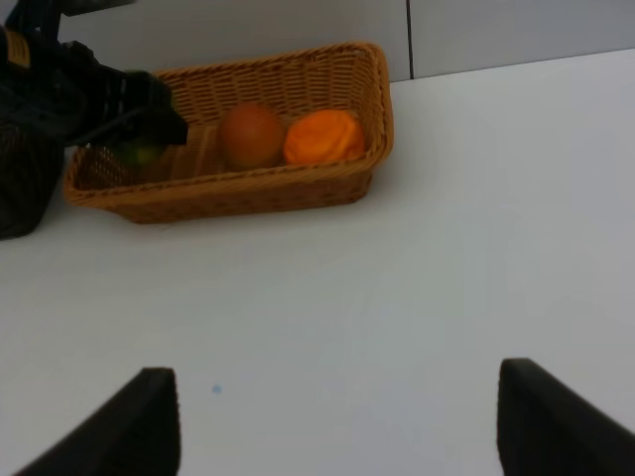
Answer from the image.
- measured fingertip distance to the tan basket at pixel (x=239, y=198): 41.2 centimetres
